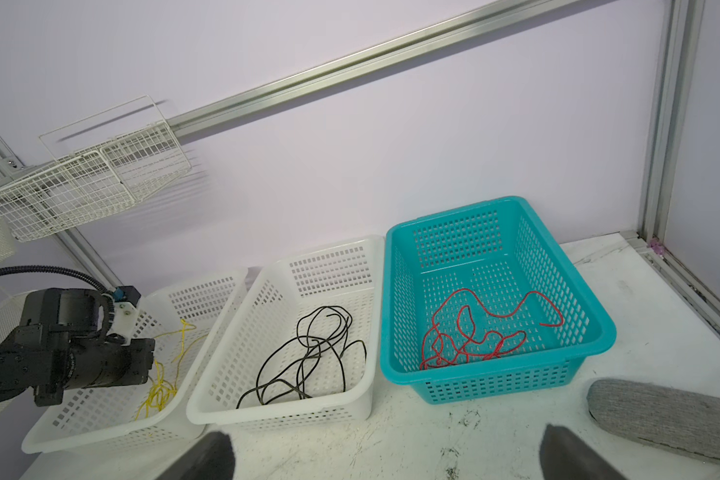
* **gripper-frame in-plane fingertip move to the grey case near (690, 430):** 12.0 inches to the right / 7.9 inches down
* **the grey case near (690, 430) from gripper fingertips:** 15.5 inches
